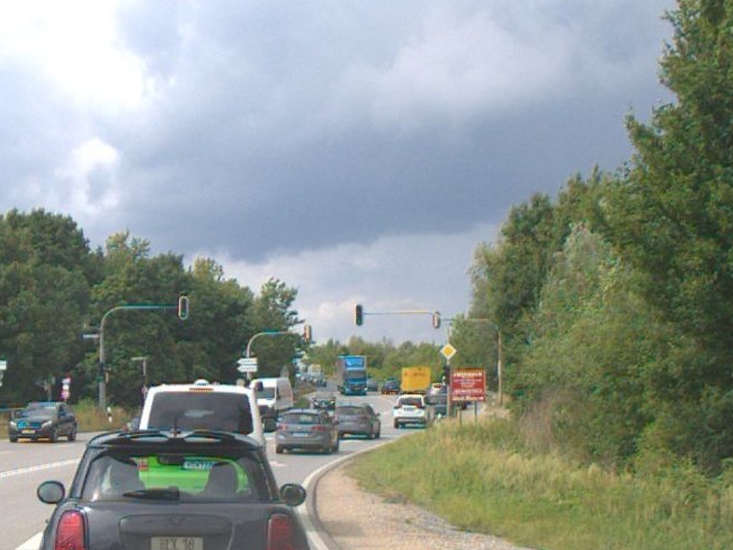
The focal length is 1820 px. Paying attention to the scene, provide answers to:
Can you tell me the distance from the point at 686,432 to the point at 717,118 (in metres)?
4.99

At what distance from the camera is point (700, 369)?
30781 mm

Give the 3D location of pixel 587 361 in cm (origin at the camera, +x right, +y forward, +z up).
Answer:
(520, 4459, -199)

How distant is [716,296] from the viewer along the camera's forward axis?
2964 centimetres

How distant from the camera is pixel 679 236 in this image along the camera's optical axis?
32.1 metres

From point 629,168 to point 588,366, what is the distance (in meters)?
9.42

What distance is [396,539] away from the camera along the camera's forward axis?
2495cm

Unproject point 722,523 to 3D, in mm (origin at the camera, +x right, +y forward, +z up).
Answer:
(4322, 22989, -2916)

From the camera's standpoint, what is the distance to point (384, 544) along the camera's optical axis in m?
23.9

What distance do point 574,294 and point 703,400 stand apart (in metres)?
20.9

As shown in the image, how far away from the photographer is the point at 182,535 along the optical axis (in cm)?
1048

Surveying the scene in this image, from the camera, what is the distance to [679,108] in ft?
105

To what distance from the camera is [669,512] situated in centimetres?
2559

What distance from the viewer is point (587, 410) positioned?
44.2 m

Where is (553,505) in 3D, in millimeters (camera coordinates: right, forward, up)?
(2972, 29701, -3525)
